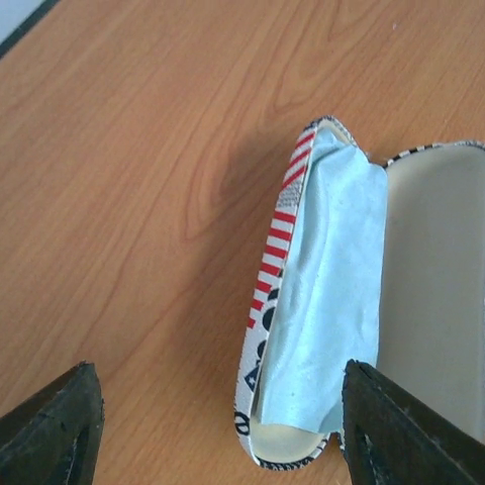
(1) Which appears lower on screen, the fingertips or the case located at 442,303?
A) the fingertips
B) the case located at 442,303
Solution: A)
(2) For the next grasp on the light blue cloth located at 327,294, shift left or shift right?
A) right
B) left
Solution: A)
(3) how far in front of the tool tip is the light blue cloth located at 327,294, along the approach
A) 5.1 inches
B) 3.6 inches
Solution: B)
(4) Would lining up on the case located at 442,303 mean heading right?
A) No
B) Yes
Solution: B)
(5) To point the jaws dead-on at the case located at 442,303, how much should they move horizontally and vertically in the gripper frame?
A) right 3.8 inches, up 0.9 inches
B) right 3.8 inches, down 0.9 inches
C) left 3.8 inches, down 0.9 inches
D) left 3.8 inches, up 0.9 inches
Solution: B)
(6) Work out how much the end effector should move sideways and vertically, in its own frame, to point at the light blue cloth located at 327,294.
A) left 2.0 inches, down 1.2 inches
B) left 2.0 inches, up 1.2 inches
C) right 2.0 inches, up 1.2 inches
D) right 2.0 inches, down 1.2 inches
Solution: D)
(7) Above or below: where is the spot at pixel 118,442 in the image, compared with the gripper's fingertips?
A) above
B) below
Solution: B)
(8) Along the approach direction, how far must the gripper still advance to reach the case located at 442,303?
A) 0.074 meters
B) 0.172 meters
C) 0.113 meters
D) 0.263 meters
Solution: A)
